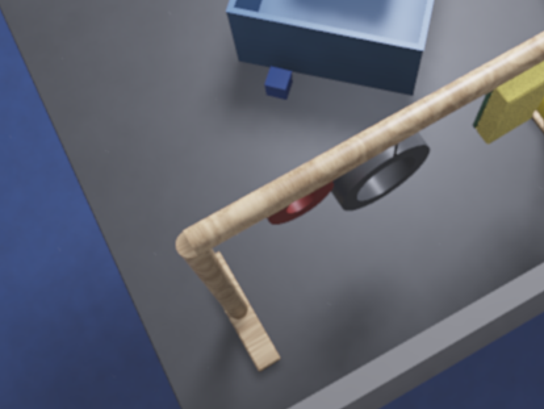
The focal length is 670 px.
What's the distance to the spot at pixel (x=317, y=57) from the camera position, in m?
=> It's 0.924 metres away.
Can you see whether the sponge seen at (x=513, y=103) or the spot at pixel (x=293, y=389) is farther from the camera?
=> The spot at pixel (x=293, y=389) is farther.
Which is more close to camera, the spot at pixel (x=538, y=180) or the spot at pixel (x=55, y=154)?
=> Should be the spot at pixel (x=538, y=180).
Tell me whether the spot at pixel (x=476, y=240) is closer to the camera than the spot at pixel (x=505, y=401).
=> Yes
Guess how far the spot at pixel (x=455, y=83) is from the lens. Measure in m.
=> Close to 0.601 metres.
Determine the distance from the spot at pixel (x=317, y=57) to the sponge seen at (x=513, y=103). Measure in m.
=> It's about 0.361 metres.
